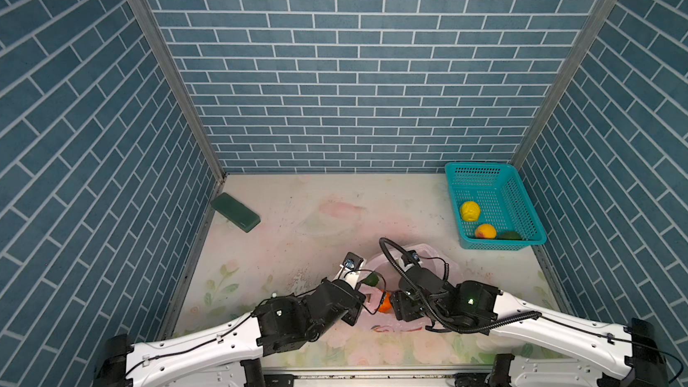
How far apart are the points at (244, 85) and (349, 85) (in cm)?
33.8
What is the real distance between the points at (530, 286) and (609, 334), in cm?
53.5
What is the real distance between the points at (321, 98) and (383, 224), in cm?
48.1
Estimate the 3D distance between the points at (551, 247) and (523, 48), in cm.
64.5
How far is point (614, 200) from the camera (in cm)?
78.2
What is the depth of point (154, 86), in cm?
88.2
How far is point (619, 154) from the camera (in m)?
0.766
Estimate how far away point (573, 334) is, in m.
0.453
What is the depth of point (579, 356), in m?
0.456
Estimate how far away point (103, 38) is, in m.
0.695
